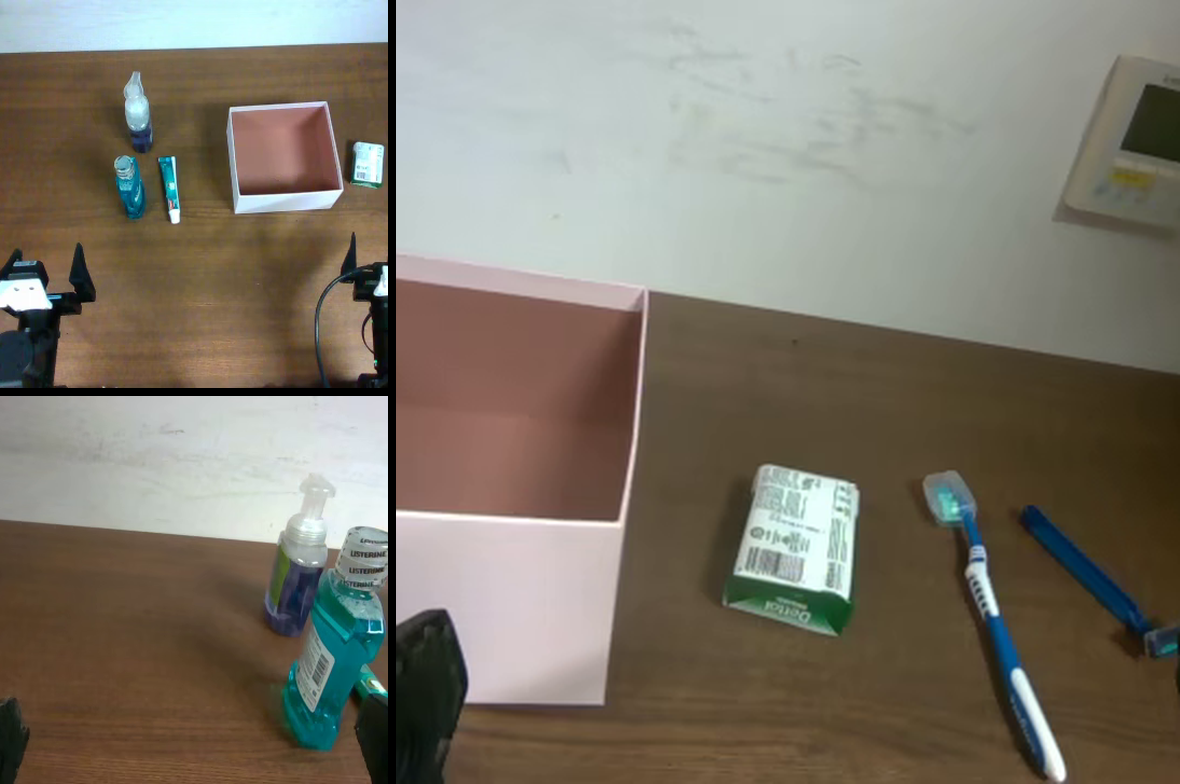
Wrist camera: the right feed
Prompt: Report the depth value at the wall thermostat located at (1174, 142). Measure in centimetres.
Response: Its depth is about 58.2 centimetres.

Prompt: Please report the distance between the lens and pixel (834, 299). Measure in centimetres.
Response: Pixel (834, 299) sits about 63.9 centimetres away.

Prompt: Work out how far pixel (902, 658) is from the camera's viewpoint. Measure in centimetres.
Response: 32.1 centimetres from the camera.

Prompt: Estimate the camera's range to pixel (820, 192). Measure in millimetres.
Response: 588 millimetres or so.

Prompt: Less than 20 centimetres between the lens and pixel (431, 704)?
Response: yes

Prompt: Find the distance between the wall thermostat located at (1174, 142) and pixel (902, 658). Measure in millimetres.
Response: It's about 502 millimetres.

